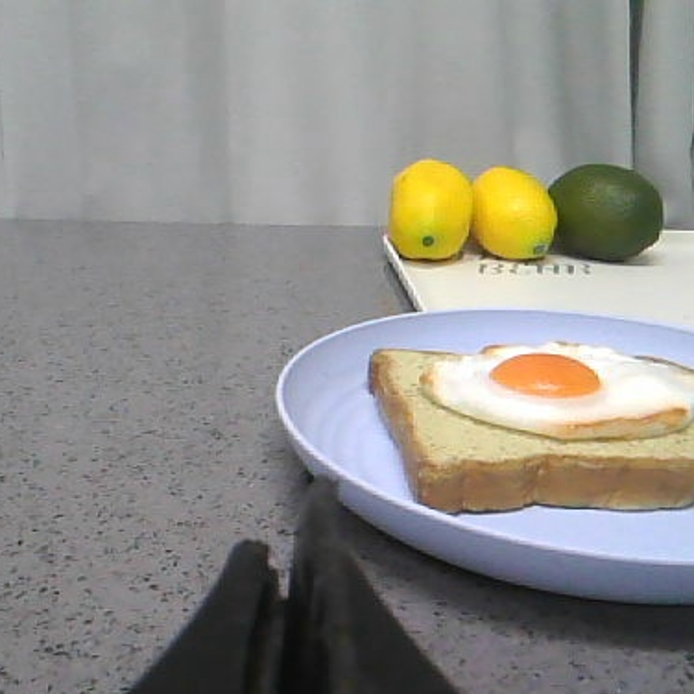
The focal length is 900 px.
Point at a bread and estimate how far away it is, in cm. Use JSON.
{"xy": [466, 462], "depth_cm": 30.4}
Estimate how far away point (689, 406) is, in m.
0.327
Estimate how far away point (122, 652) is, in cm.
24.7
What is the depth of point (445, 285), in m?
0.595
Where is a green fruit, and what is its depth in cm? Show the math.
Position in the image: (608, 207)
Endpoints: (606, 165), (606, 259)
Size in pixels = 259 - 165 = 94 px
True size ~ 6.7 cm
Depth = focal length * true size / size in pixels = 900 * 6.7 / 94 = 64.1 cm
